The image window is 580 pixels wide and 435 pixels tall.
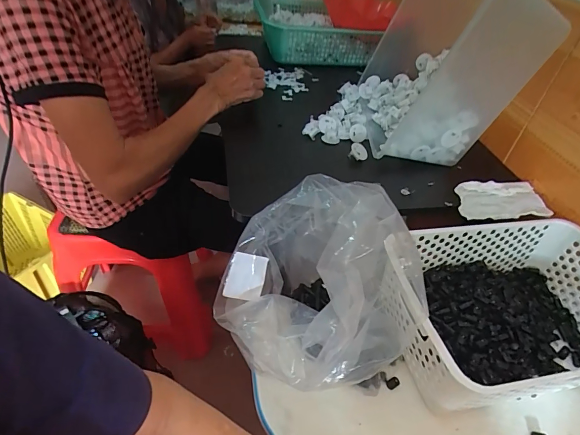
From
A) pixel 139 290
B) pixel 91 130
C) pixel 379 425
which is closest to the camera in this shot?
pixel 379 425

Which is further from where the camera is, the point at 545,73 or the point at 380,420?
the point at 545,73

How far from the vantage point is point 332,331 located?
13.31 inches

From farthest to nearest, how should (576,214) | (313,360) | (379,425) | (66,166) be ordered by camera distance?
(66,166), (576,214), (379,425), (313,360)

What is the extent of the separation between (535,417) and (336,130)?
1.722 feet

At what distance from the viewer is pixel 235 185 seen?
3.496 feet

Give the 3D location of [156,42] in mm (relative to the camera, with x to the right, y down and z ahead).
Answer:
(-596, -777, 1580)

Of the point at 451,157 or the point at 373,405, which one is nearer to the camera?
the point at 373,405

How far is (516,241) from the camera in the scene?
55.0 cm

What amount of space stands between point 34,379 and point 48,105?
1.493ft

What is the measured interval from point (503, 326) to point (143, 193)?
67.1cm

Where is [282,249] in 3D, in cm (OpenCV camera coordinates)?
(-1.0, 4.4, 49.5)

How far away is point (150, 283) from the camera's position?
4.393 ft

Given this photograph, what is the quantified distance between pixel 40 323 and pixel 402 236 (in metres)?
0.398

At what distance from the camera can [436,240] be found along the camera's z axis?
19.67 inches

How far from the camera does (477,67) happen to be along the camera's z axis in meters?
0.546

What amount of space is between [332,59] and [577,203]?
740mm

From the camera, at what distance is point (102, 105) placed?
1.763ft

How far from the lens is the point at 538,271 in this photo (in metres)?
0.585

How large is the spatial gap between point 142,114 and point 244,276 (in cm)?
42.0

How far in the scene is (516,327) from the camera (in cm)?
47.4

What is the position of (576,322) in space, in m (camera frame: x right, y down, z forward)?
(0.428, 0.156, 0.532)

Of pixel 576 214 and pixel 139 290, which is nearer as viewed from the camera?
pixel 576 214
